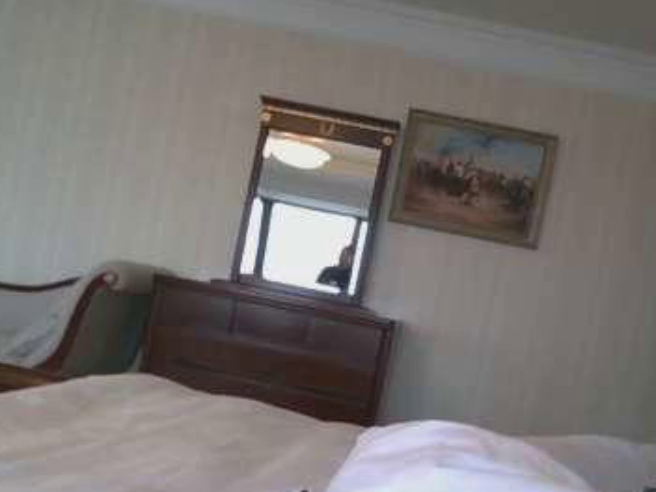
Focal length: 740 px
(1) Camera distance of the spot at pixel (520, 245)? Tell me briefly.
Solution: Around 376 centimeters.
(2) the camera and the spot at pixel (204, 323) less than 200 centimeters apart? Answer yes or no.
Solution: no
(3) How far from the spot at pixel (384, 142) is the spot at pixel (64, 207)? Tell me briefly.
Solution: Best guess: 171 centimeters.
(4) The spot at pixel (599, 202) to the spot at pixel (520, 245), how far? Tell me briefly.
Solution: It's about 47 centimeters.
